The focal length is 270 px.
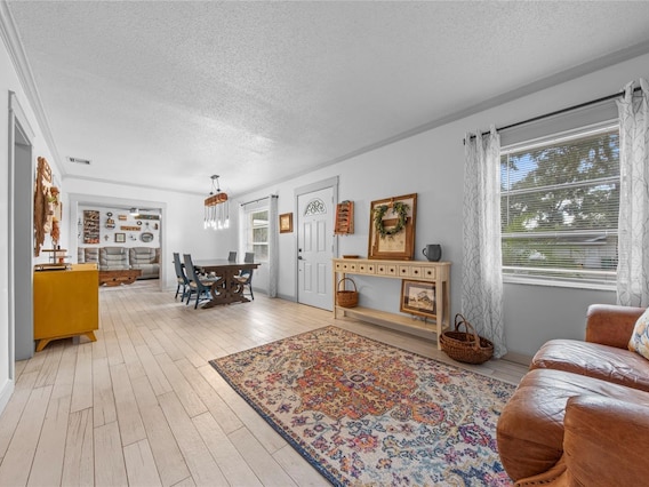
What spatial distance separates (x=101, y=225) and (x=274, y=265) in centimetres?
625

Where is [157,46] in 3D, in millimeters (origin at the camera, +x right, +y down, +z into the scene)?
(-1160, -1355, 1752)

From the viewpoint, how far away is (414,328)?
3.08 m

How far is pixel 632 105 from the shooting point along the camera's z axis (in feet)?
6.55

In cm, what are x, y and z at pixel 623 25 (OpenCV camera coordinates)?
(189, -139, 182)

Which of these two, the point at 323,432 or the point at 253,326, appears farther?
the point at 253,326

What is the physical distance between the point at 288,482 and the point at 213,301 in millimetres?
3745

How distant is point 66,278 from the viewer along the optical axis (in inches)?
101

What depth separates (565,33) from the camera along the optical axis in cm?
185

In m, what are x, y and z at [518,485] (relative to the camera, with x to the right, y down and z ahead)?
(0.70, 0.89, 1.02)

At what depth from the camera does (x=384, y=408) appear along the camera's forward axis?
5.73 ft

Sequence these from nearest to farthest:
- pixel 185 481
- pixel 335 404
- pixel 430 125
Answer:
pixel 185 481, pixel 335 404, pixel 430 125

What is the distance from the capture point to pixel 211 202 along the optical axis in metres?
4.54

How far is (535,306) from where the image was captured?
2434 millimetres

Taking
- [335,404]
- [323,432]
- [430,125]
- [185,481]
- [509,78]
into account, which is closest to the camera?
[185,481]

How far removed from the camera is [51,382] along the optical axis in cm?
191

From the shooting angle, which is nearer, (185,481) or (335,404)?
(185,481)

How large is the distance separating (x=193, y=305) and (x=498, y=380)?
440cm

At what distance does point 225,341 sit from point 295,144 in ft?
8.63

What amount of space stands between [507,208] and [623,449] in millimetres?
2265

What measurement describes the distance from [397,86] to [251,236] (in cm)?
491

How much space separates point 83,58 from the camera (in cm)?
184

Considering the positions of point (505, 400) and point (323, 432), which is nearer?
point (323, 432)
